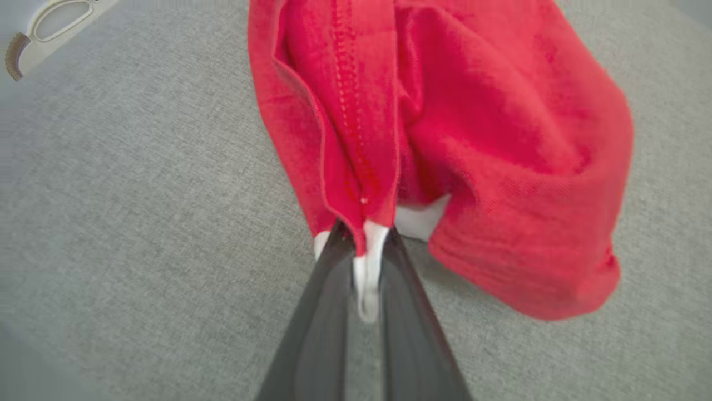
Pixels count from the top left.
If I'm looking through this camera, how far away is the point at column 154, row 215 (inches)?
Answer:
It's roughly 4.3 inches from the lens.
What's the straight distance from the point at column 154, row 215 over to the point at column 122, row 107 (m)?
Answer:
Just about 0.059 meters.
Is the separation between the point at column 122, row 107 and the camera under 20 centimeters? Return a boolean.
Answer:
True
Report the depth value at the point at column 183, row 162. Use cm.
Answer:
About 11.8 centimeters from the camera.
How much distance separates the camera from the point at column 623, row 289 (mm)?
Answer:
It's roughly 105 millimeters from the lens.
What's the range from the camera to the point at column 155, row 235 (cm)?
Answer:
Close to 10.8 centimeters.
